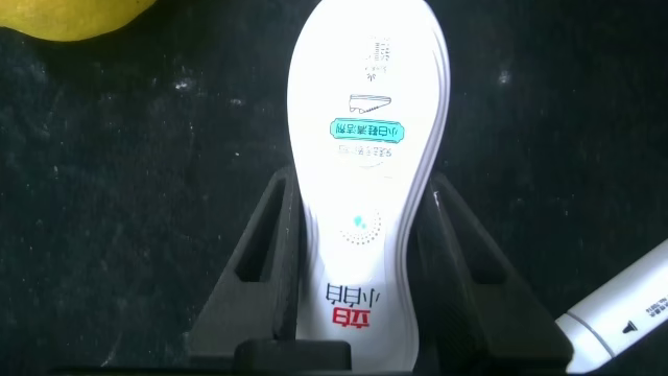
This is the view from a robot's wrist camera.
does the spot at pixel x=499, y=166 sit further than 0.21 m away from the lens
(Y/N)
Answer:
N
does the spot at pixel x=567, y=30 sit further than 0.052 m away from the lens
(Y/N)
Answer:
Y
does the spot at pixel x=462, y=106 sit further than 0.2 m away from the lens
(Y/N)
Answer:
N
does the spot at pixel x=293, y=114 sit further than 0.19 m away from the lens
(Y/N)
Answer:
N
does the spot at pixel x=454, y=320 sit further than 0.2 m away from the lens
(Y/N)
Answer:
N
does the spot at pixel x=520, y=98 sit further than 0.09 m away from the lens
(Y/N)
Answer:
Y
